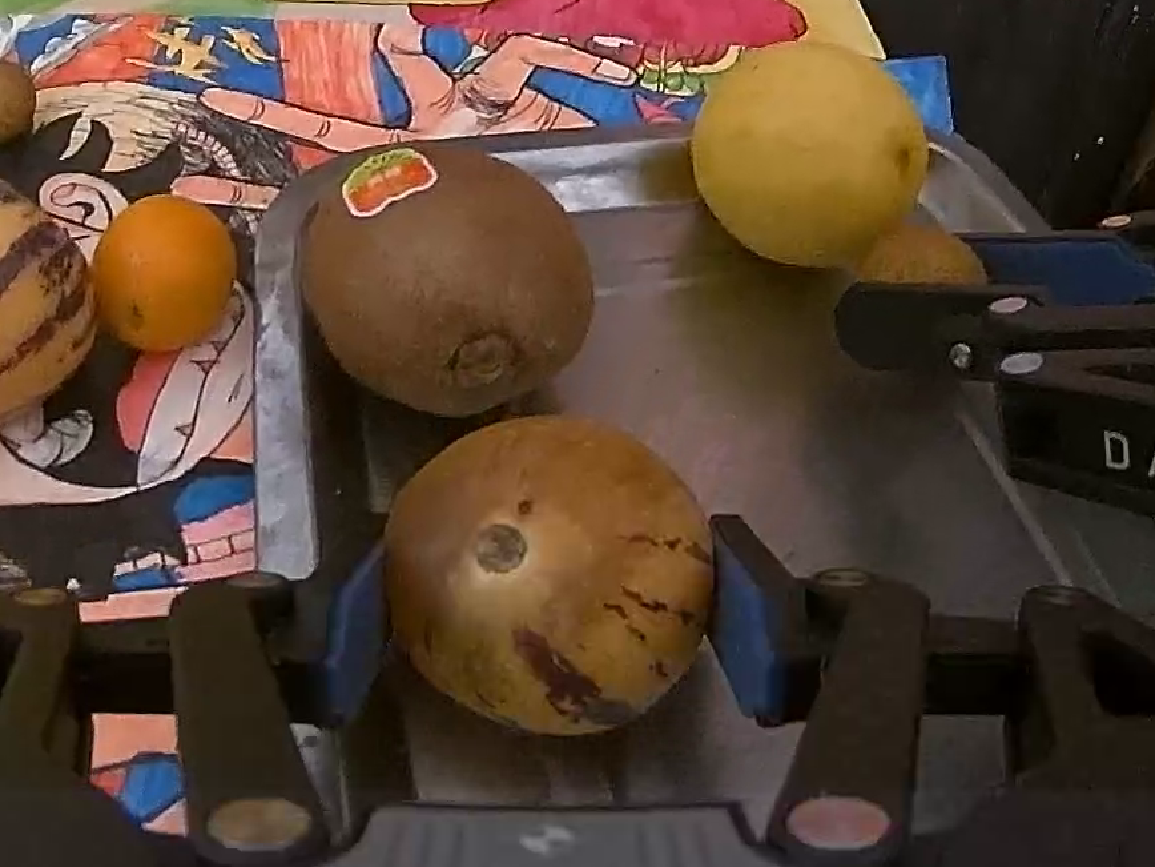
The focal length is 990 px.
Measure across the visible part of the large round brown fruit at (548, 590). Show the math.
Actual size ≈ 4.6 cm
Endpoints: (548, 417), (548, 734)
Size in the image = 734 - 417 = 317 px
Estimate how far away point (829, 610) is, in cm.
10.6
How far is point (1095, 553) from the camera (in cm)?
18.2
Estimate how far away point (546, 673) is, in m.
0.124
